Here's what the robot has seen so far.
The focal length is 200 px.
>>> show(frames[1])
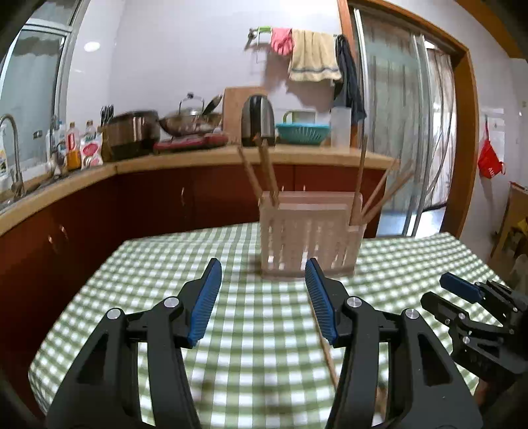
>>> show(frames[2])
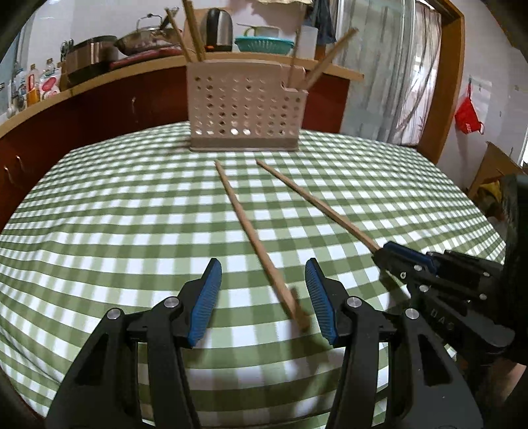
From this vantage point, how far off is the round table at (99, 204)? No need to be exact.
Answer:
The depth is 0.19 m.
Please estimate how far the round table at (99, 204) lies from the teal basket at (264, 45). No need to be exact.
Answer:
Best guess: 0.89 m.
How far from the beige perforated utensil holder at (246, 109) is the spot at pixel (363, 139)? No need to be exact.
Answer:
Approximately 0.33 m.
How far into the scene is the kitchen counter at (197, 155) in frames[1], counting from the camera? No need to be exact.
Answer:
0.65 m, roughly.
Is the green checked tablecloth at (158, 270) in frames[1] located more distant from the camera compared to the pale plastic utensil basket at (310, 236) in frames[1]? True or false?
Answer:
true
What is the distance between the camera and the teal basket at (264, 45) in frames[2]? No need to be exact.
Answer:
The camera is 0.67 m from the teal basket at (264, 45) in frames[2].
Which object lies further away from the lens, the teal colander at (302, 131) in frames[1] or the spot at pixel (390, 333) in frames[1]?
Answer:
The teal colander at (302, 131) in frames[1] is farther.
